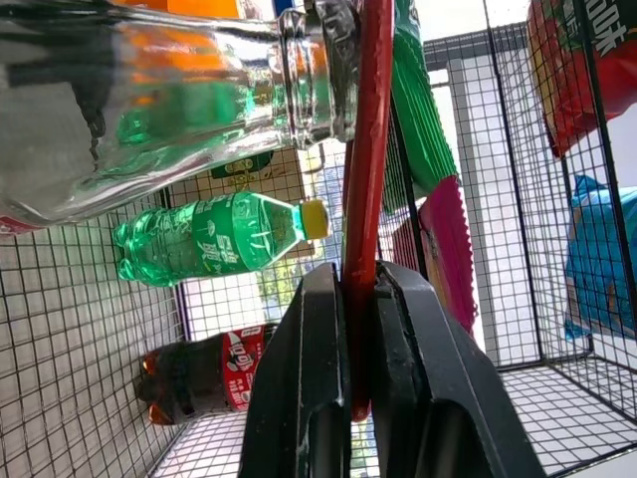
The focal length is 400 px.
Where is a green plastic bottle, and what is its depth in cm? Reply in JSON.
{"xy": [237, 233], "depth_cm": 27.2}
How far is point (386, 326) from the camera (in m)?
0.069
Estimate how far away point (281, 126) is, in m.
0.093
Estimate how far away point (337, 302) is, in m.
0.075
